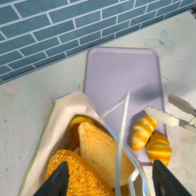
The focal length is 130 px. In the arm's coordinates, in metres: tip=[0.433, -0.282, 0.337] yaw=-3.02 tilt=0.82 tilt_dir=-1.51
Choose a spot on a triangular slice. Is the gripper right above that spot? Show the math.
Triangular slice: at (101, 151)
Spot straight below the gripper: (104, 153)
Offset right in the picture: about -0.004 m
Offset up in the picture: about 0.002 m
Picture right, in the arm's axes = (cos(yaw), sin(yaw)) = (cos(-3.02), sin(-3.02)) = (-0.993, -0.121)
Picture up, in the arm's axes = (-sin(yaw), cos(yaw)) = (0.121, -0.993)
Move = offset right * picture right + offset up * picture up = -0.004 * (-0.993, -0.121) + 0.002 * (0.121, -0.993) = (0.004, -0.002) m
Goal = tip + move = (0.433, -0.282) + (0.004, -0.002) = (0.437, -0.284) m
Distance to move = sqrt(0.004^2 + (-0.002)^2) = 0.004 m
Lined up (within 0.02 m)? 0.004 < 0.02, so yes
